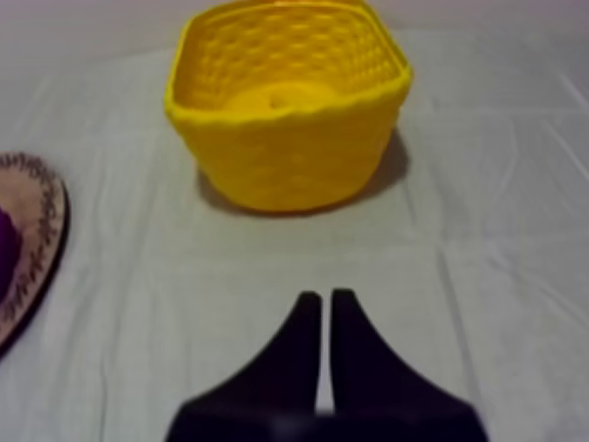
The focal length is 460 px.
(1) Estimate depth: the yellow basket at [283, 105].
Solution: The yellow basket at [283, 105] is at a depth of 465 mm.
